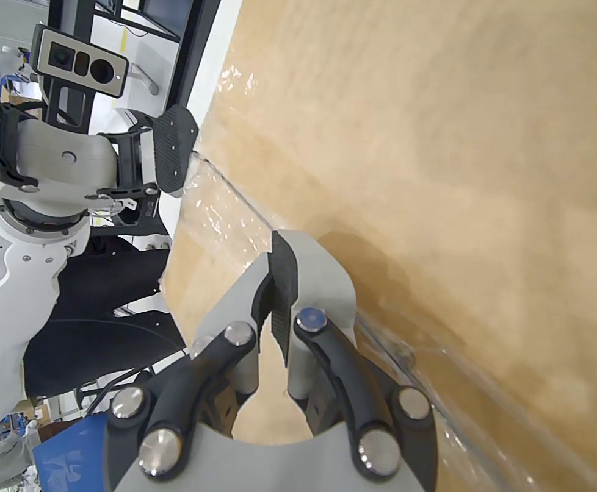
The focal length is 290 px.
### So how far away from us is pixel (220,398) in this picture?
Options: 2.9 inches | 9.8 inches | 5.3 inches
2.9 inches

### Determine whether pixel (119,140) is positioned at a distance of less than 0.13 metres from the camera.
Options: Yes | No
No

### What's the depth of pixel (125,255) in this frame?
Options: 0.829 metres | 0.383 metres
0.829 metres

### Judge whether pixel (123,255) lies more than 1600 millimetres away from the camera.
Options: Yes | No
No

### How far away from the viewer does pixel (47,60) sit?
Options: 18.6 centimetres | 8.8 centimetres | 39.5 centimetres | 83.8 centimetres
18.6 centimetres

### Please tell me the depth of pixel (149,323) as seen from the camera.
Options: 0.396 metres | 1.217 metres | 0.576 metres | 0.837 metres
0.837 metres

